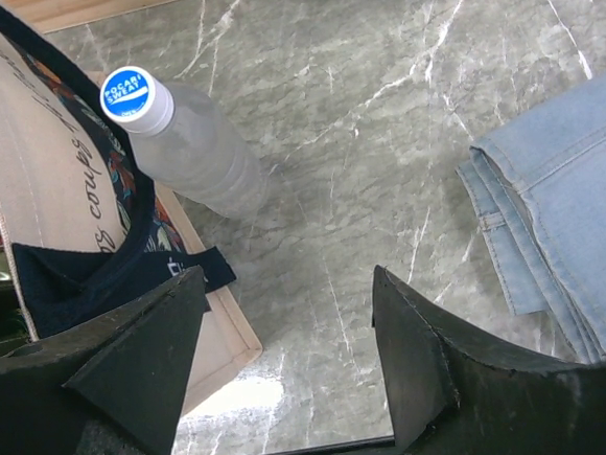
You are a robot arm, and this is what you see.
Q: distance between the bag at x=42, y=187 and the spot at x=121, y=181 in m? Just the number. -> 0.082
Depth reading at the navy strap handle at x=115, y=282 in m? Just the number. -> 0.192
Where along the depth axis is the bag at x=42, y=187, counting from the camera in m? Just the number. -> 0.180
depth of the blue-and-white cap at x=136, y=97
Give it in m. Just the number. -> 0.201
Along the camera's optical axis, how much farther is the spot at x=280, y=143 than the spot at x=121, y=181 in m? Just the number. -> 0.146
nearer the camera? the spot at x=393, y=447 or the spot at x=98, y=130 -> spot at x=98, y=130
